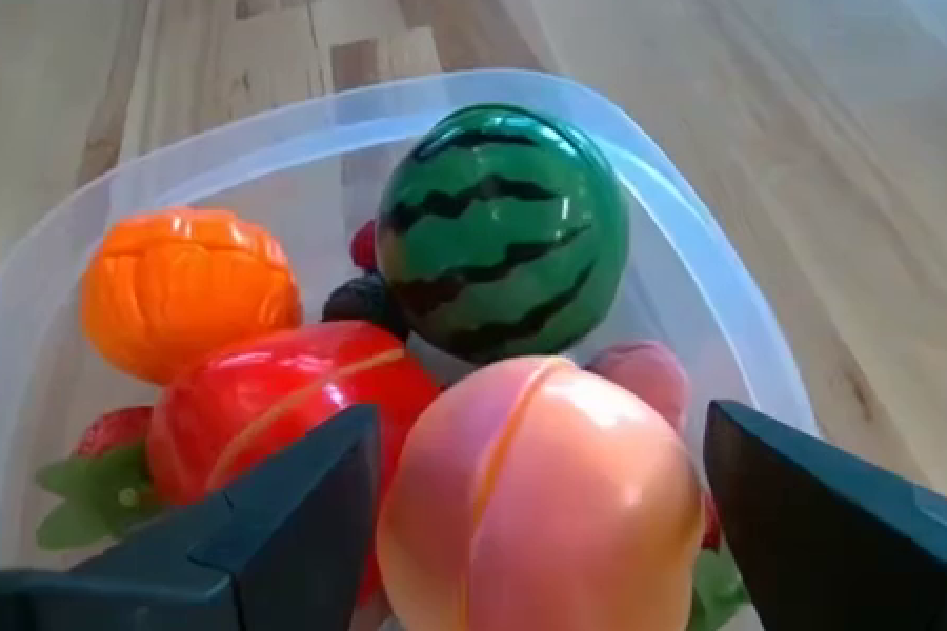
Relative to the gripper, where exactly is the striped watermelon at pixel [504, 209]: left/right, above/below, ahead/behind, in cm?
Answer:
left 0.6 centimetres, up 2.8 centimetres, forward 3.8 centimetres
